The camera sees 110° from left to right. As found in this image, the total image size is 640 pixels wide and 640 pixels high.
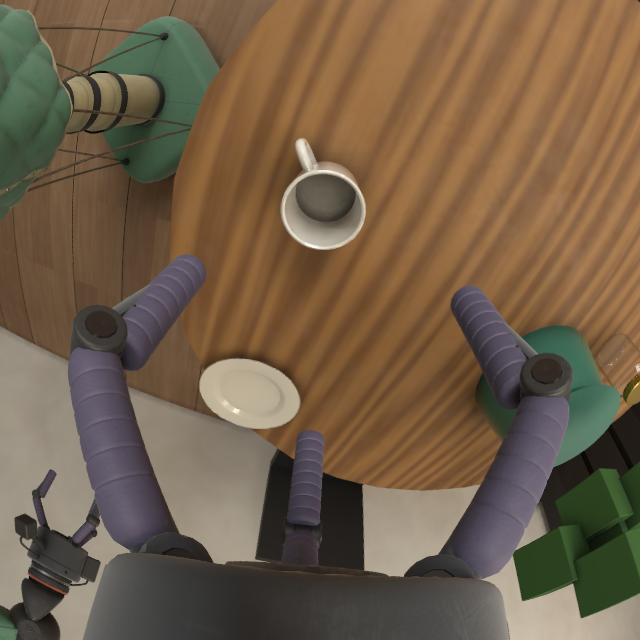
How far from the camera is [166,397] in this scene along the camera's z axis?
1.858 metres

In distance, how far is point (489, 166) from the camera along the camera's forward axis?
0.373 meters

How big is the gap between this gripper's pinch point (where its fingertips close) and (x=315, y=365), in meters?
0.460

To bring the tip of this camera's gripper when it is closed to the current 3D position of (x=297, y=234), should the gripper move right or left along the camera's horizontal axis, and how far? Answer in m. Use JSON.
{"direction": "left", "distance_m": 0.026}

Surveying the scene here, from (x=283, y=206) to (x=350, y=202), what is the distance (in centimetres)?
11.4

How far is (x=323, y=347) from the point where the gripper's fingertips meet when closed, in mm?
432

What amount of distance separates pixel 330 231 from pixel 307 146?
0.355 feet

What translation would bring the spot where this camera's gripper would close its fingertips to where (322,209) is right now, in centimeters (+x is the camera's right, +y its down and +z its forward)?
(0.2, -15.6, 29.1)

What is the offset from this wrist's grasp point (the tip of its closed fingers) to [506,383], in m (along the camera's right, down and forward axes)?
(0.045, 0.005, -0.057)

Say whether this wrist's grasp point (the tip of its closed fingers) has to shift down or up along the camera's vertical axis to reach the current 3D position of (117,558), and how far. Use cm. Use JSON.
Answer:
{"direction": "down", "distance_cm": 2.7}

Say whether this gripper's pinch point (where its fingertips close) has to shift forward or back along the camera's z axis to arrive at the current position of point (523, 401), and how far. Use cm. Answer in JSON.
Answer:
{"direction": "back", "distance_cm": 6.2}

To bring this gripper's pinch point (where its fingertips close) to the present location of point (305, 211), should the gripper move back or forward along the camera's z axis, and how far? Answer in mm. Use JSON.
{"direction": "forward", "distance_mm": 294}

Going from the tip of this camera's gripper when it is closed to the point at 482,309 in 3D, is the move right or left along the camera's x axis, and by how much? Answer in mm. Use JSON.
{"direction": "right", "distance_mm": 50}

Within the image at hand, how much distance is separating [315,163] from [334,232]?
8.9 centimetres

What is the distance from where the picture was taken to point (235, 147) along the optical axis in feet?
1.249

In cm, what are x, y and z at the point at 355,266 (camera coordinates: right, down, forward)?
(5.1, -7.7, 47.2)

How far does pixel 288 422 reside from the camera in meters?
0.682

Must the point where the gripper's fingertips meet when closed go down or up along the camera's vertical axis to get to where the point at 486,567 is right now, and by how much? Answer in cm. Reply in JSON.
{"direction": "down", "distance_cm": 3.4}

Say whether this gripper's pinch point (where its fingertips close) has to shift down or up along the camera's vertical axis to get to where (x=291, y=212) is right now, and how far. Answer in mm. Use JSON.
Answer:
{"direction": "up", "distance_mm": 137}

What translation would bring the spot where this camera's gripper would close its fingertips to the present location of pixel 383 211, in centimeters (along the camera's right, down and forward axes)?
(8.4, -15.6, 29.4)
